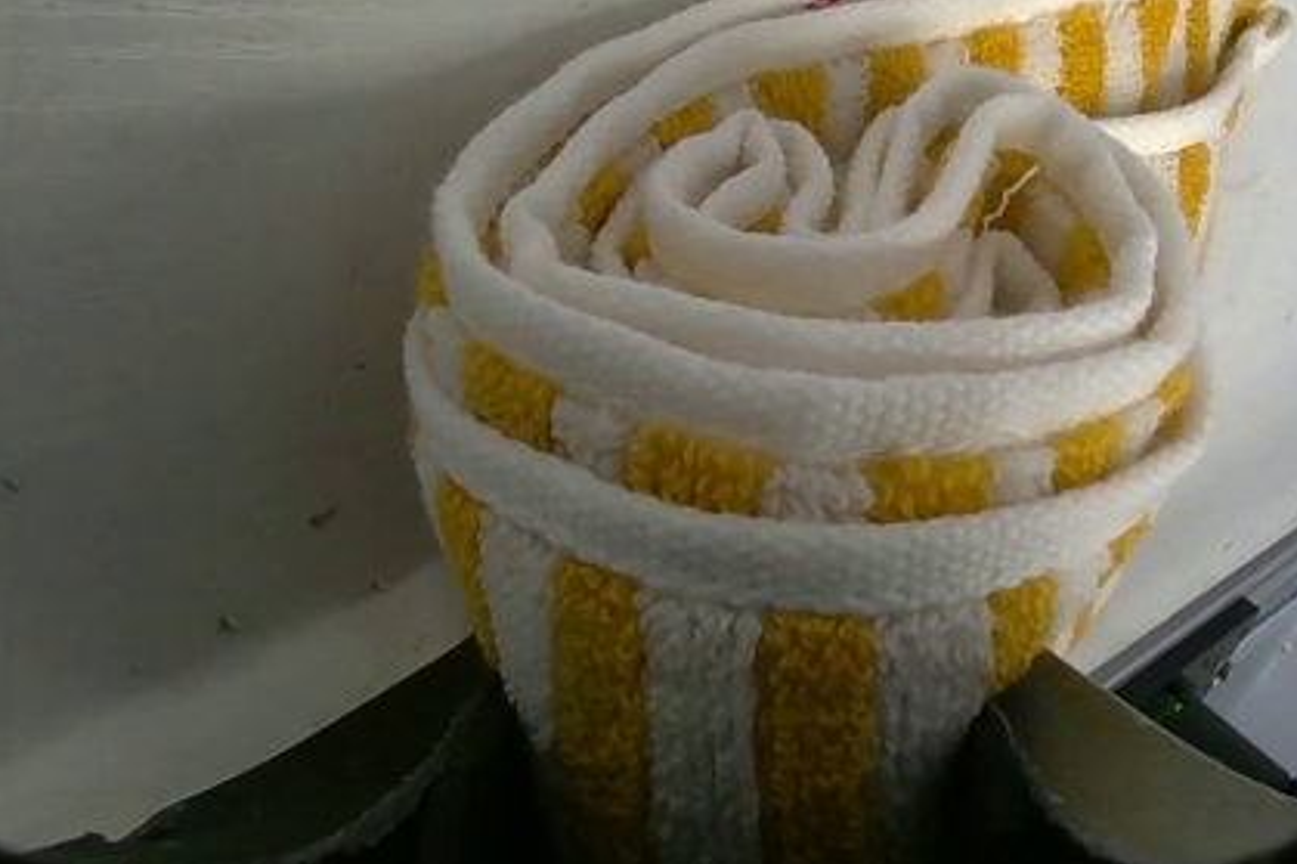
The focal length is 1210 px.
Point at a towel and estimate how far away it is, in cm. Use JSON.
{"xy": [806, 385], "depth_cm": 8.9}
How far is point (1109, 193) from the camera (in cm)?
12.1
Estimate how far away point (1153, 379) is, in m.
0.10
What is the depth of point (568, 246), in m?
0.10
